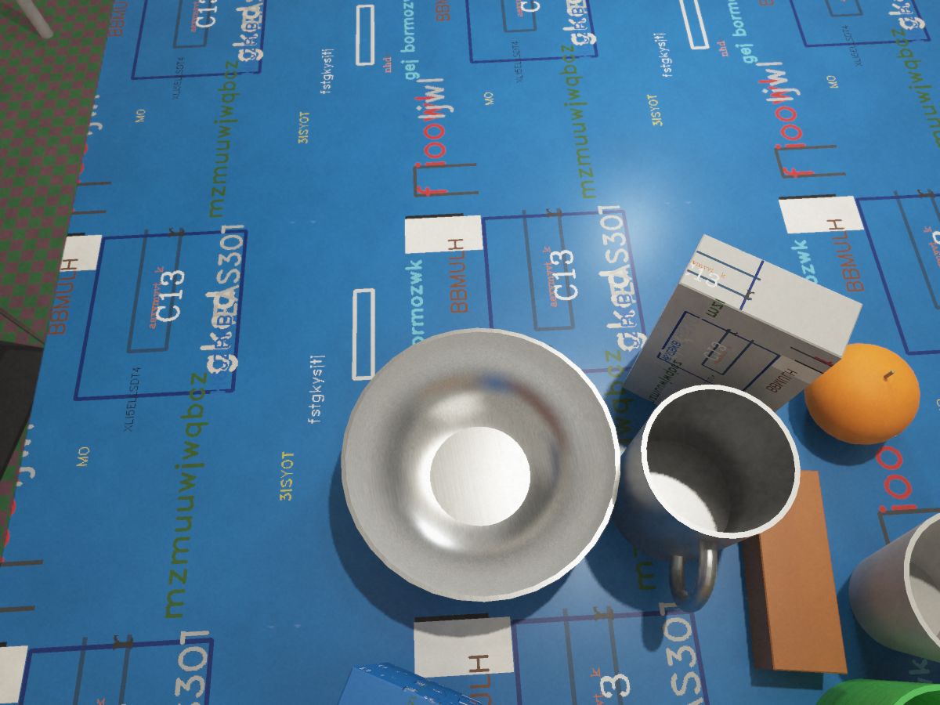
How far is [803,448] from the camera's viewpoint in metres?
0.521

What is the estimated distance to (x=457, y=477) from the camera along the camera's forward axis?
0.511 metres

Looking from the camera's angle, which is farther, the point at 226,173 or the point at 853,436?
the point at 226,173

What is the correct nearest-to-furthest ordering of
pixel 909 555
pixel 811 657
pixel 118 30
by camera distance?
pixel 909 555, pixel 811 657, pixel 118 30

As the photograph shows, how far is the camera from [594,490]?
0.475m

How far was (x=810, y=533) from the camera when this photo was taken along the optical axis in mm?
464

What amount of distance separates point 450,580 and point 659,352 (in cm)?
20.4

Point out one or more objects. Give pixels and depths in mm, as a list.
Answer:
- block (794,590): 450 mm
- mug (705,481): 508 mm

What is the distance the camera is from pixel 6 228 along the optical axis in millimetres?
1449

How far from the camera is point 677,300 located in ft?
1.324

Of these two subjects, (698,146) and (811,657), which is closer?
(811,657)

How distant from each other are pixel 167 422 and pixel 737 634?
439 millimetres

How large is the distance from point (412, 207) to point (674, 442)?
0.295 metres

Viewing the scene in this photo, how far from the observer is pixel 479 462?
51.5cm

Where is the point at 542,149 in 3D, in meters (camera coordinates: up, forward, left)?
(0.185, 0.633, -0.066)

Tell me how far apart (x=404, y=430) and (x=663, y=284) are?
246 mm

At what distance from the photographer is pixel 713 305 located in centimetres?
38.9

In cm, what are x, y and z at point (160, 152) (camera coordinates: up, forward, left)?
(18.3, 63.6, 28.3)
